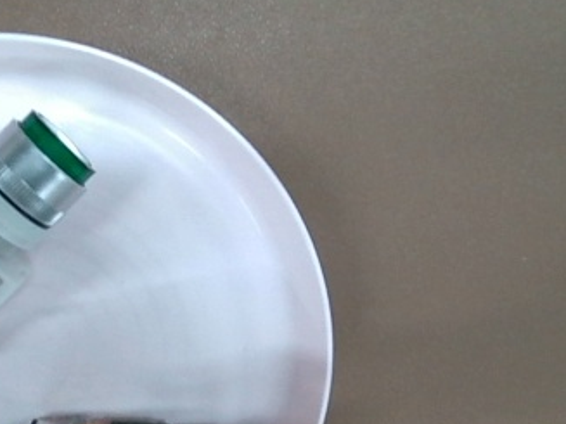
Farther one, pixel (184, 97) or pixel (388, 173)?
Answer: Pixel (388, 173).
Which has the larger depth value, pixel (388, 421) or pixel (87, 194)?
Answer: Pixel (388, 421).
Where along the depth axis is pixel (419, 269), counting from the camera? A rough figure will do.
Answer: Approx. 0.22 m.
